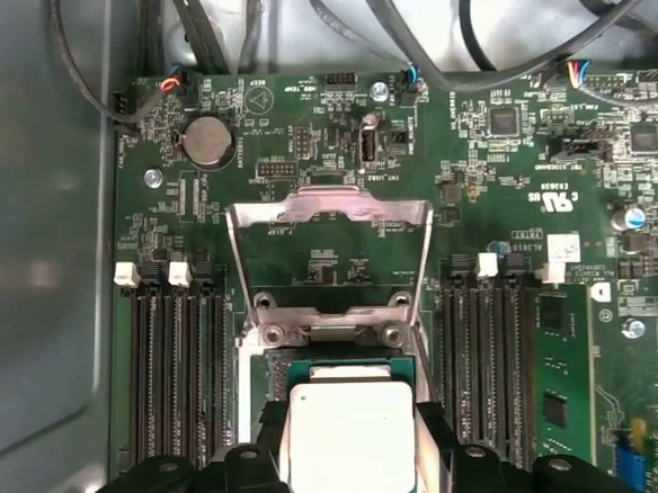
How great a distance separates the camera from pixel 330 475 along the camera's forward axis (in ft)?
0.503

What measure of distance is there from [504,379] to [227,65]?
0.180 meters

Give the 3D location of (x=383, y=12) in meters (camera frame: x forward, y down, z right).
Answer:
(0.140, -0.074, 0.017)

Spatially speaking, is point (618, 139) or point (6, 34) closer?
point (6, 34)

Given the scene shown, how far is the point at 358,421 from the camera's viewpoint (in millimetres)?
154

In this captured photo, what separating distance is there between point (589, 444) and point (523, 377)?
1.38 inches

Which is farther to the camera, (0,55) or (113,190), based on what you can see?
(113,190)

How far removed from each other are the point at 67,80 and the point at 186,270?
0.080 metres

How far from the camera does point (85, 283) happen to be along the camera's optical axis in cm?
16.8

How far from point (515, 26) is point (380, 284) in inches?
5.24

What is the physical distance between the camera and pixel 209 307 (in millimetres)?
179

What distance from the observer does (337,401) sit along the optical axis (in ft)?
0.508

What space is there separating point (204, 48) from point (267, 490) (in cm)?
18.1

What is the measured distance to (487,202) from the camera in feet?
0.602

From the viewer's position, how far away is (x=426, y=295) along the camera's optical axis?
0.593 feet

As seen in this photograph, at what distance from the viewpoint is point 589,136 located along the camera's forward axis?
182 millimetres

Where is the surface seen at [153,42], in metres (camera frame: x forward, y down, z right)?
(0.204, -0.095, -0.081)

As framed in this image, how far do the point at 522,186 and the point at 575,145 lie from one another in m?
0.025

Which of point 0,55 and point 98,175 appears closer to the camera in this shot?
point 0,55

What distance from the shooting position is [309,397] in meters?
0.155

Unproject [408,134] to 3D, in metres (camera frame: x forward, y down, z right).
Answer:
(0.180, -0.045, 0.032)
